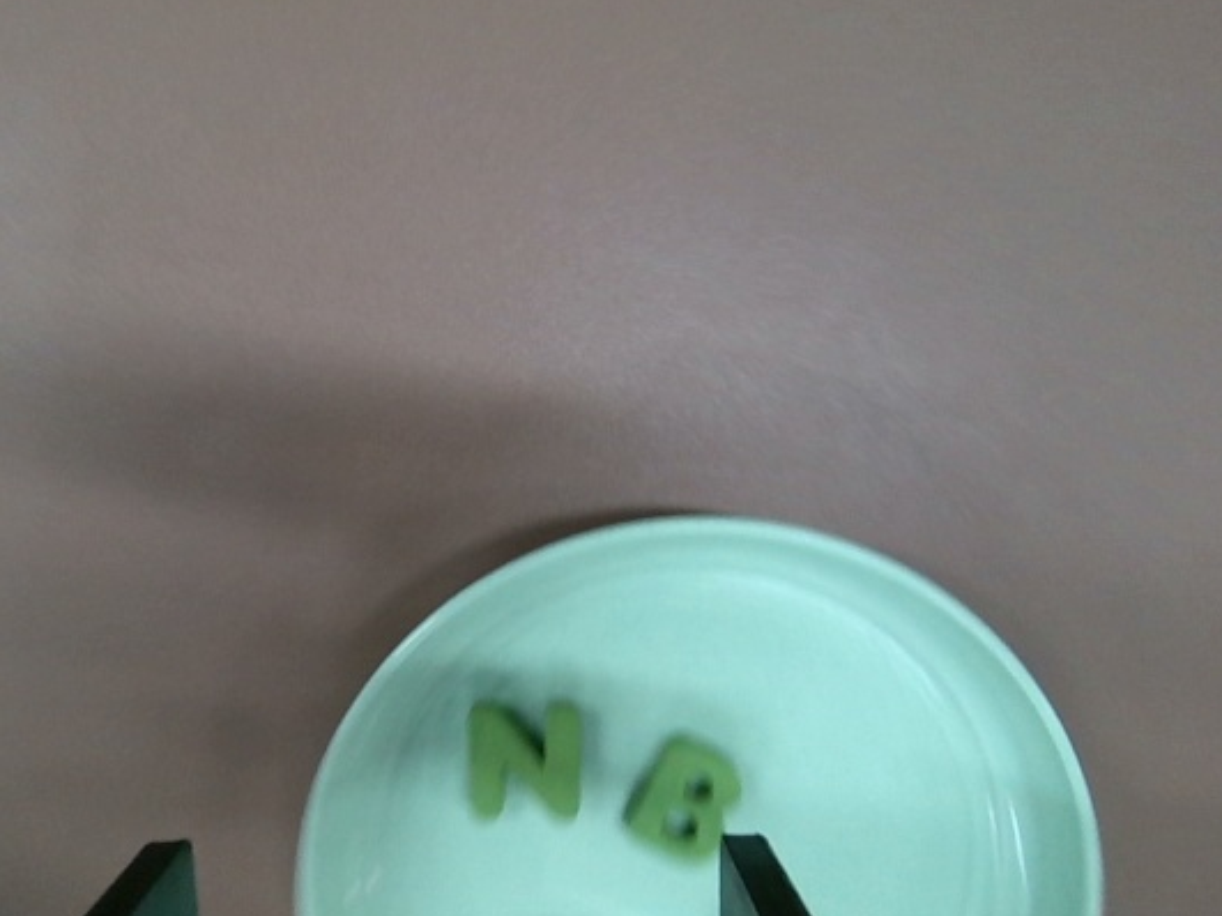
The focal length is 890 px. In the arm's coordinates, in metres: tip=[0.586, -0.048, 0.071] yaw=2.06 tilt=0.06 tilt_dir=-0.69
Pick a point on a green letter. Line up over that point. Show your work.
Green letter: at (507, 749)
Spot straight below the gripper: (486, 722)
Error right in the picture ≈ 0.005 m
Error up in the picture ≈ -0.007 m
Picture right, in the arm's axes = (cos(yaw), sin(yaw)) = (cos(2.06), sin(2.06)) = (-0.470, 0.883)
Picture up, in the arm's axes = (-sin(yaw), cos(yaw)) = (-0.883, -0.470)
Move = error right * picture right + error up * picture up = 0.005 * (-0.470, 0.883) + (-0.007) * (-0.883, -0.470) = (0.004, 0.008) m
New position = tip + move = (0.586, -0.048) + (0.004, 0.008) = (0.590, -0.040) m
Length of the move = sqrt(0.004^2 + 0.008^2) = 0.009 m
Lined up before moving (within 0.02 m)? 0.009 < 0.02, so yes
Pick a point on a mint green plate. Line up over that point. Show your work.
Mint green plate: at (912, 783)
Spot straight below the gripper: (486, 722)
Error right in the picture ≈ 0.111 m
Error up in the picture ≈ -0.019 m
Picture right, in the arm's axes = (cos(yaw), sin(yaw)) = (cos(2.06), sin(2.06)) = (-0.470, 0.883)
Picture up, in the arm's axes = (-sin(yaw), cos(yaw)) = (-0.883, -0.470)
Move = error right * picture right + error up * picture up = 0.111 * (-0.470, 0.883) + (-0.019) * (-0.883, -0.470) = (-0.035, 0.107) m
New position = tip + move = (0.586, -0.048) + (-0.035, 0.107) = (0.551, 0.059) m
Length of the move = sqrt((-0.035)^2 + 0.107^2) = 0.113 m
Lined up before moving (within 0.02 m)? 0.113 >= 0.02, so no
